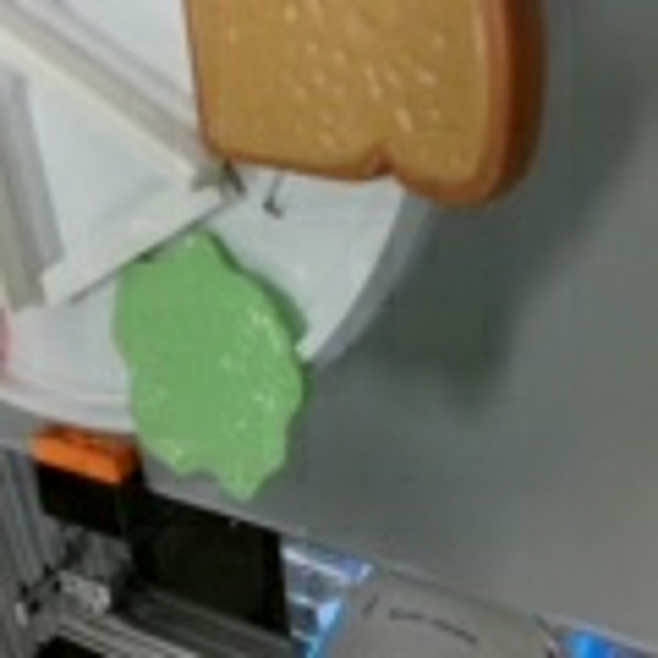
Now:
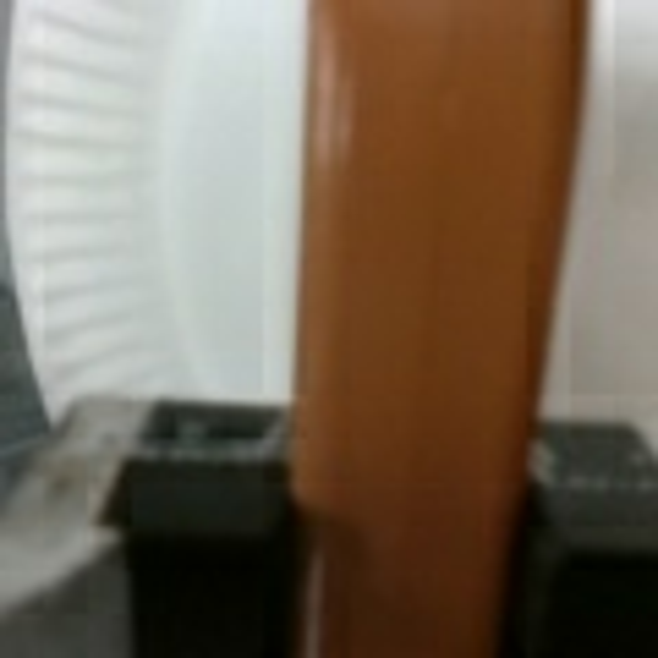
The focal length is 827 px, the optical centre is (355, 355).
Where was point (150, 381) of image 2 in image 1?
out of view
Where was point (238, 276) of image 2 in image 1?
out of view
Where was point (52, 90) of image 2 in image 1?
out of view
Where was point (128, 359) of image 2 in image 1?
out of view
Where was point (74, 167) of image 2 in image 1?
out of view
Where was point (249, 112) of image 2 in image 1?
out of view
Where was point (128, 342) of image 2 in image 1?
out of view
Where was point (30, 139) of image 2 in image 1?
out of view
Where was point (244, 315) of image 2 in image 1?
out of view
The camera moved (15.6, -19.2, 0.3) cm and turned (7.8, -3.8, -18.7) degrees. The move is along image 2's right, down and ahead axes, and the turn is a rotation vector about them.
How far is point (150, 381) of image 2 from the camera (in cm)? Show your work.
Same point in image 1: out of view, so can't triangulate
Depth by eye ≈ 19.2 cm
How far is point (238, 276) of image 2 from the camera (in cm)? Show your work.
Same point in image 1: out of view, so can't triangulate
Depth by eye ≈ 18.2 cm
